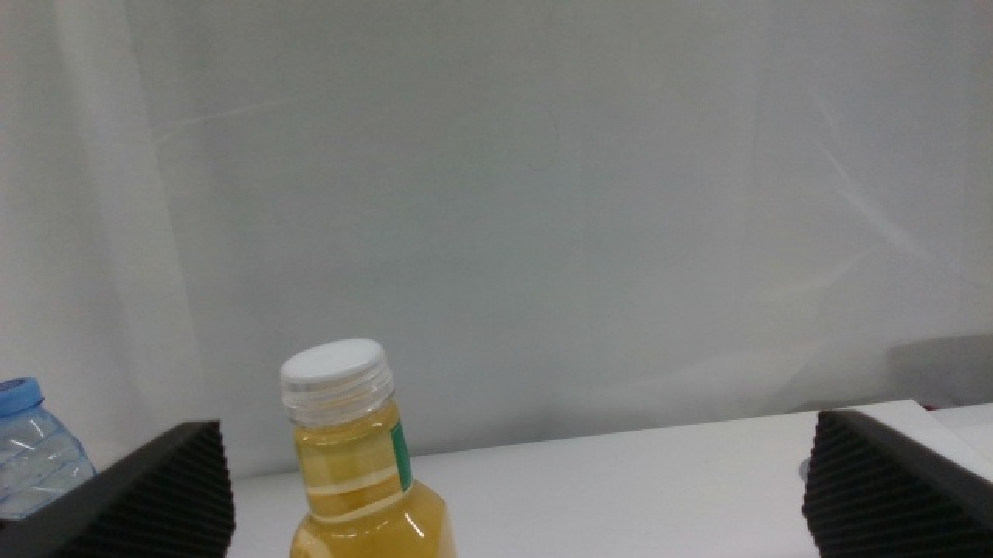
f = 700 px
Q1. I'm about to grab the white cap. How wide is it? Measure in cm.
A1. 3.8 cm.

Q2. What distance separates the bottle at (377,518) from the camera? Measure in cm.
A2. 24.8 cm.

Q3. If I'm looking through this camera, how far away is the white cap? Measure in cm.
A3. 23.9 cm.

